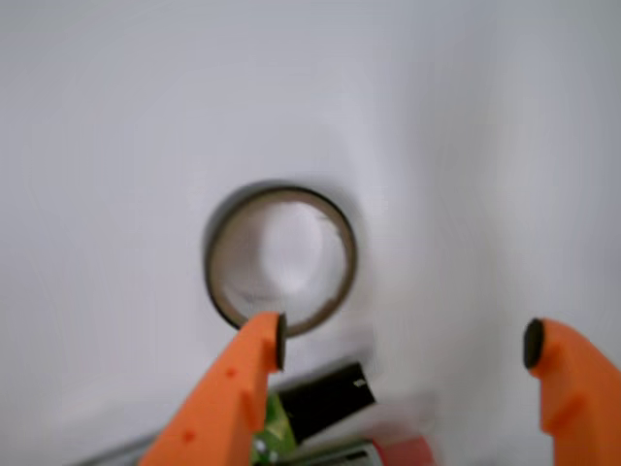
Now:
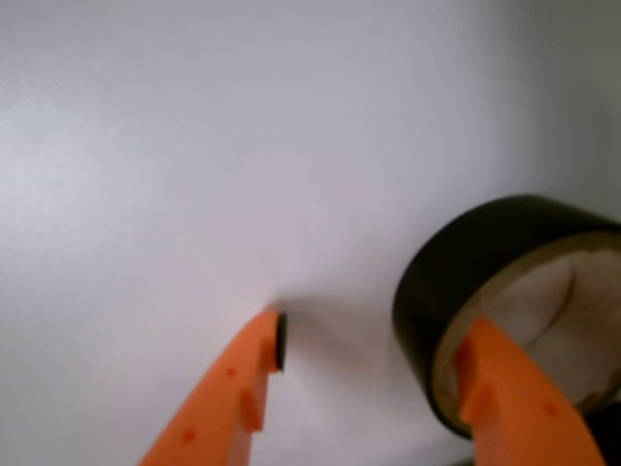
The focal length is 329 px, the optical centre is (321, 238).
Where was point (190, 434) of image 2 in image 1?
on the gripper
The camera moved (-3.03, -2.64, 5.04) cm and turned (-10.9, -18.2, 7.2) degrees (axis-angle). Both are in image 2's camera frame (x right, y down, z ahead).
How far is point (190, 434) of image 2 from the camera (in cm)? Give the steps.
In image 1: it moves with the camera, so can't triangulate
Depth ≈ 5.8 cm
